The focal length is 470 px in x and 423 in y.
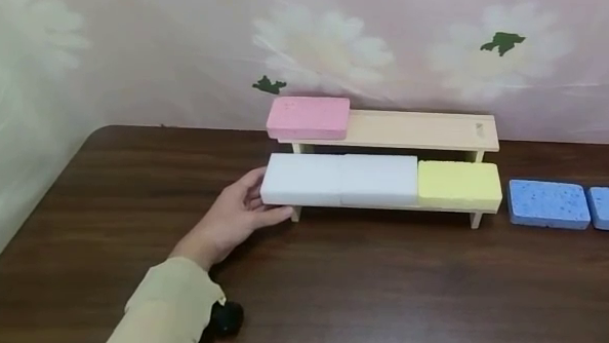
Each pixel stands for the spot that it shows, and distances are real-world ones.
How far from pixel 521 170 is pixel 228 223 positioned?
43.0 centimetres

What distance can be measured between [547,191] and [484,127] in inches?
5.70

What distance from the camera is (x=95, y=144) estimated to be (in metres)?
0.87

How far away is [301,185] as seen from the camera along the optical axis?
2.082 feet

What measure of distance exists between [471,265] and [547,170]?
0.22 metres

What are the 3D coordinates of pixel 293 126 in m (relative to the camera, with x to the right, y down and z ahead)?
(-0.014, -0.064, 0.628)

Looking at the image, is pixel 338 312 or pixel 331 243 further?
pixel 331 243

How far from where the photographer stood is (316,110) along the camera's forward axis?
0.65 m

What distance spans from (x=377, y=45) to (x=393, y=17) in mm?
54

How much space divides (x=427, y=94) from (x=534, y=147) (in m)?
0.23

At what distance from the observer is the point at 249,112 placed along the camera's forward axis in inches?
29.53

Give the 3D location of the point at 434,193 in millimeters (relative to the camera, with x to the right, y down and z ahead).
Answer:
(165, 34, 603)

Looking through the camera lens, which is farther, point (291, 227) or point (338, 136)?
point (291, 227)

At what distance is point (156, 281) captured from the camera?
54.7 cm

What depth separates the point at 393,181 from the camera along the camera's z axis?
2.047ft

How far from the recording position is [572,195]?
2.072 ft

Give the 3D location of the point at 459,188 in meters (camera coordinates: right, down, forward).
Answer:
(0.199, 0.028, 0.602)

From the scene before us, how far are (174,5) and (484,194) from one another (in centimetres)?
46.6

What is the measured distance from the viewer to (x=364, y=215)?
0.70 metres

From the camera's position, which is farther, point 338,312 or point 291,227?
point 291,227

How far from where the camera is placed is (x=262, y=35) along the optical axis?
0.60m
